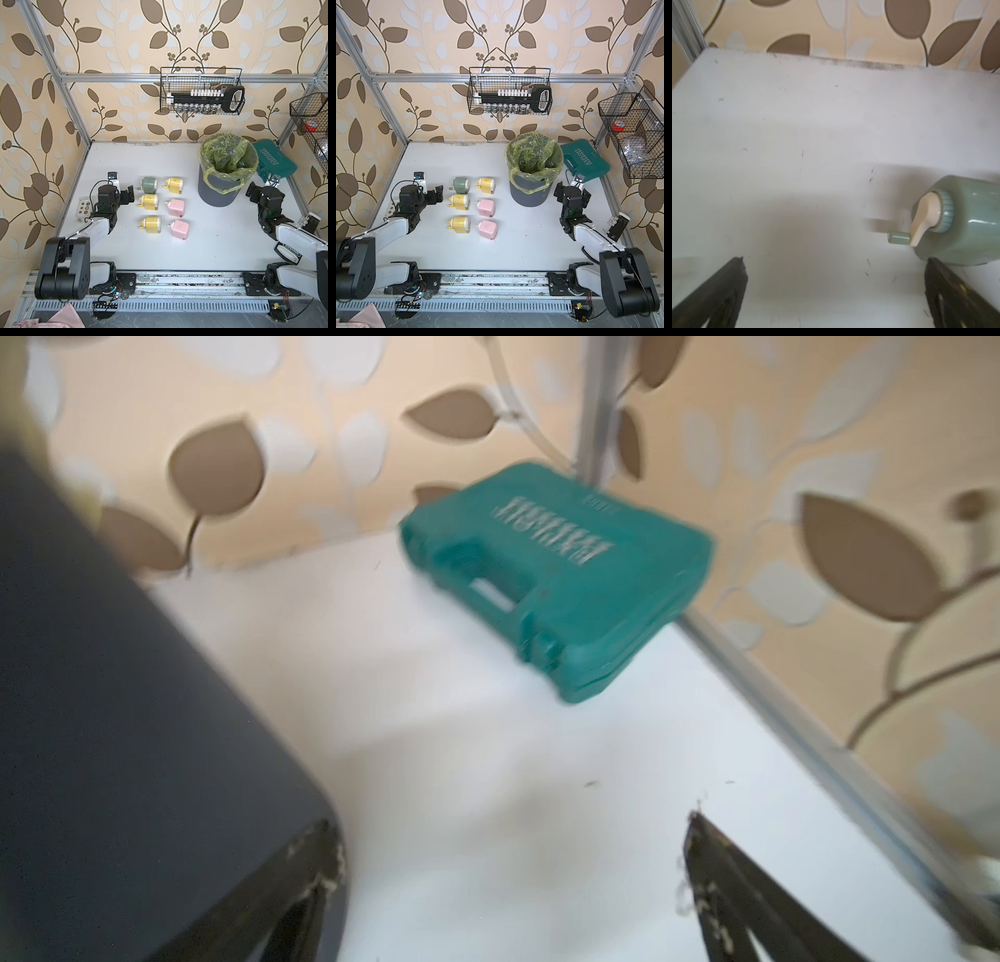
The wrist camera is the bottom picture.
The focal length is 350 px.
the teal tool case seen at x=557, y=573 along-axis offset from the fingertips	18 centimeters
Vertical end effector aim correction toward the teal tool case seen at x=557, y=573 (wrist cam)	up
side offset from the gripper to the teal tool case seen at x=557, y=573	3 centimeters to the right
